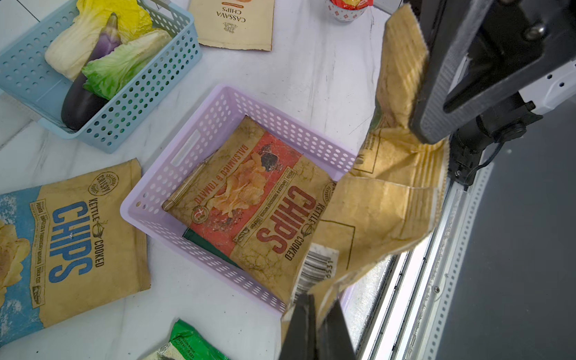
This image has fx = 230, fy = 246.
Tell me the distance from the camera to the blue-label bag near 51,242. Say it as you would aloud.
thirty-eight centimetres
So how far away from us is the dark green bag near 208,248 in this picture? Say it as you would aloud.
forty centimetres
The point at 327,330 — depth? Say it as you would aloud.
seven centimetres
I want the one farther from the camera, the point at 115,120 or the point at 389,100.
the point at 115,120
From this vantage point, how far off is the red-label bag near 258,195? Say it as you would aloud.
forty centimetres
Depth to the point at 117,95, please. Say it as you would aloud.
forty centimetres
distance camera the point at 541,341
Say it as you would aloud.
thirty-eight centimetres
The point at 193,336: less than 20 centimetres from camera?
no
